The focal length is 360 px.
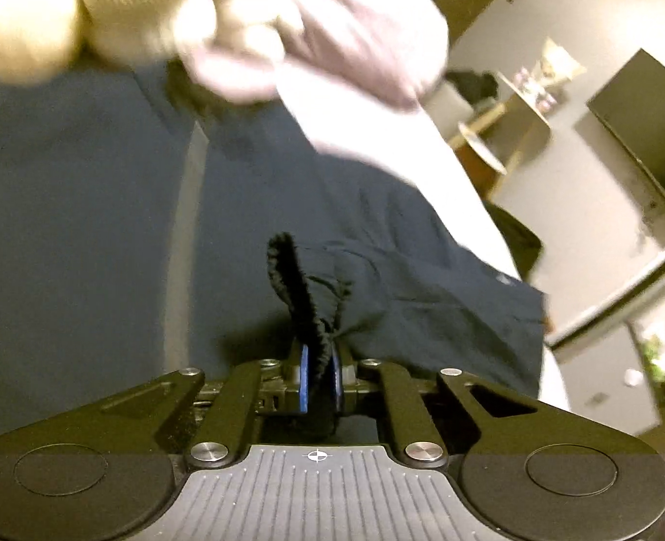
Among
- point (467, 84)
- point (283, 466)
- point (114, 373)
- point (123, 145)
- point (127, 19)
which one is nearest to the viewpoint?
point (283, 466)

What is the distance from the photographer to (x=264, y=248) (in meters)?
0.261

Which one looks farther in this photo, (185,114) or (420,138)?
(420,138)

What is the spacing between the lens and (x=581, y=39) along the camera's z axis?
1522mm

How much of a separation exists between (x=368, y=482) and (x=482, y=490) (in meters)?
0.020

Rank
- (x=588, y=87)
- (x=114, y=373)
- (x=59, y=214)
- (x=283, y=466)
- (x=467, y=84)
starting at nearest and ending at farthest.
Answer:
(x=283, y=466) → (x=114, y=373) → (x=59, y=214) → (x=588, y=87) → (x=467, y=84)

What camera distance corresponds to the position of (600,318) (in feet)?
3.926

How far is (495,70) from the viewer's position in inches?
83.58

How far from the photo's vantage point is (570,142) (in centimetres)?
165.3

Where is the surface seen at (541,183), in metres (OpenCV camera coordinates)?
(1.206, -0.487, 1.804)

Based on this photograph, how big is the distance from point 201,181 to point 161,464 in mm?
246

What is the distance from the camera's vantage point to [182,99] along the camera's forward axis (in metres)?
0.288

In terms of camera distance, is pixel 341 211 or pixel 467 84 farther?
pixel 467 84

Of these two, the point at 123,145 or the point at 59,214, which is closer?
the point at 59,214

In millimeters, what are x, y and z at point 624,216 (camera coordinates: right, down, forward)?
(1454, -248, 1362)

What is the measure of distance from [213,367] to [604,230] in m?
1.938

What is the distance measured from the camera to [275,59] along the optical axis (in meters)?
0.498

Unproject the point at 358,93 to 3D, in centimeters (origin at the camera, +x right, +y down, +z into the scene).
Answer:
(4.7, -30.8, 58.5)

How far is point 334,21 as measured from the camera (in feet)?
1.733

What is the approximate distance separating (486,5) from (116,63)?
3119mm

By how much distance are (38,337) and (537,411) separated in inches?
8.16

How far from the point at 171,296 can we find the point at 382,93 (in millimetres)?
604

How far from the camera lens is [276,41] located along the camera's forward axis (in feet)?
1.563
